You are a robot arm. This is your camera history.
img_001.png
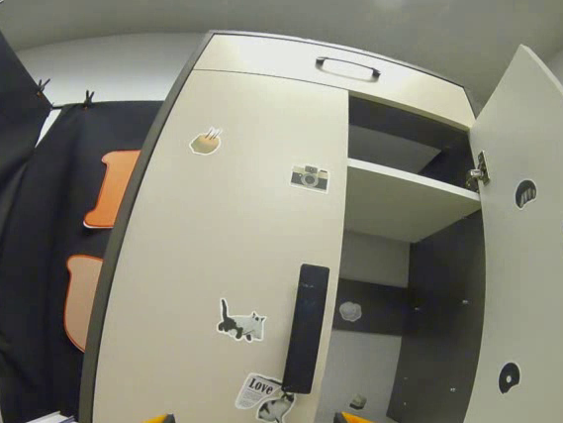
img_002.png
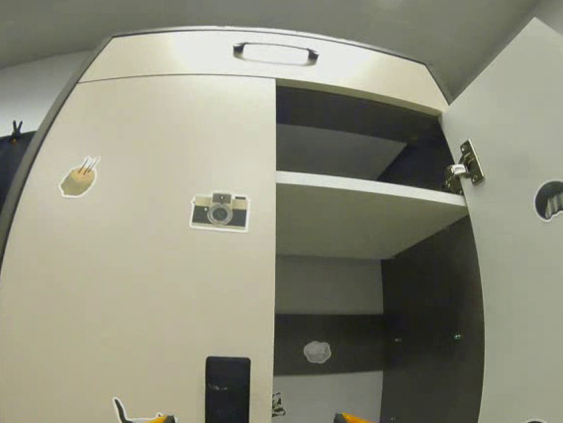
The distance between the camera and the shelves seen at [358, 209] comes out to 363 millimeters.
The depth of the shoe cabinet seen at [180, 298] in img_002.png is 234 millimeters.
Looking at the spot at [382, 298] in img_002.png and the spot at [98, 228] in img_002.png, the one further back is the spot at [382, 298] in img_002.png.
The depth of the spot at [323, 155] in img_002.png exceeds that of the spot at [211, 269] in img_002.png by 282 millimeters.
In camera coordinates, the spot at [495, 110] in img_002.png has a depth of 291 millimeters.
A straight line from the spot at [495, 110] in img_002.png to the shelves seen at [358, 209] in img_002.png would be 223 millimeters long.
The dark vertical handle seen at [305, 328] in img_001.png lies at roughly 295 millimeters from the camera.
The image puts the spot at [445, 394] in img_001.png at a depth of 399 millimeters.
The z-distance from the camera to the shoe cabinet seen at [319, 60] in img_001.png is 524 millimeters.
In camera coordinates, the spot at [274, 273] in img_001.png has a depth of 351 millimeters.
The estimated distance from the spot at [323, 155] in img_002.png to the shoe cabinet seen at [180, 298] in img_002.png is 384 millimeters.
